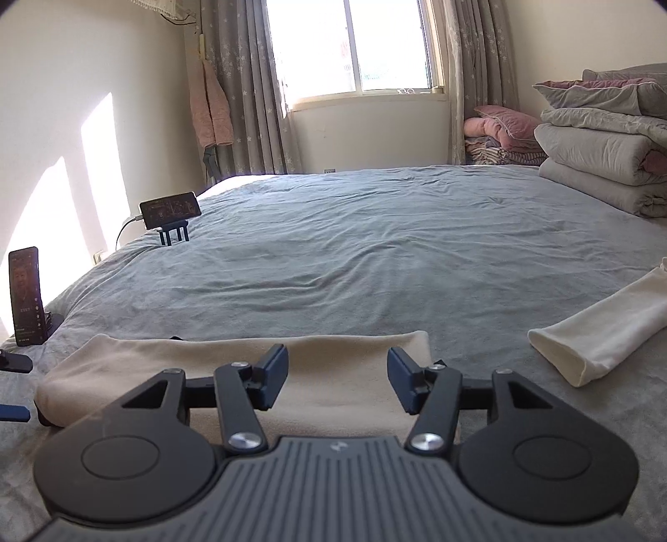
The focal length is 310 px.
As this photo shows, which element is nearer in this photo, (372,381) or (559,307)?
(372,381)

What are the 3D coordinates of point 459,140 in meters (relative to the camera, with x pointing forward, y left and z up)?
(2.072, -0.934, 1.040)

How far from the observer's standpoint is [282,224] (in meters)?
0.717

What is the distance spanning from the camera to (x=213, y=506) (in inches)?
1.46

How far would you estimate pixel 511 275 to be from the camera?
0.376 m

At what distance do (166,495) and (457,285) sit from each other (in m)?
0.384

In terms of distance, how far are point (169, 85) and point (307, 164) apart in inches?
51.85

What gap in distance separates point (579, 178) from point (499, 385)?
1165 millimetres

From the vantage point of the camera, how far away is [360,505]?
0.128 feet

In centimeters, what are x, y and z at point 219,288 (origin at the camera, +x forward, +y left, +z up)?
(43.5, 17.2, -1.7)

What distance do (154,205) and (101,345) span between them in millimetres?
503

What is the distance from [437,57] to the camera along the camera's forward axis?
1.971m

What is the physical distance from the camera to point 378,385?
0.211 metres

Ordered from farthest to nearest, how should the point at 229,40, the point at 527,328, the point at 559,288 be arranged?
the point at 229,40, the point at 559,288, the point at 527,328

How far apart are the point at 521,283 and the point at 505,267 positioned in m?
0.047

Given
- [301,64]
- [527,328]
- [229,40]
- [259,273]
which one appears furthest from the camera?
[301,64]

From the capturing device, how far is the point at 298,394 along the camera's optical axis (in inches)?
8.38

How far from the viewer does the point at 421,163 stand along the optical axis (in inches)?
90.91

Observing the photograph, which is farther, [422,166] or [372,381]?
[422,166]

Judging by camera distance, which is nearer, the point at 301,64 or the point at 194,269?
the point at 194,269

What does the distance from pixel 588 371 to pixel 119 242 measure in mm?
1863

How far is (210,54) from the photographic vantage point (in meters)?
1.839

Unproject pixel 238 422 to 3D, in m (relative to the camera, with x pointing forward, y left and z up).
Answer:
(0.063, 0.023, -0.034)
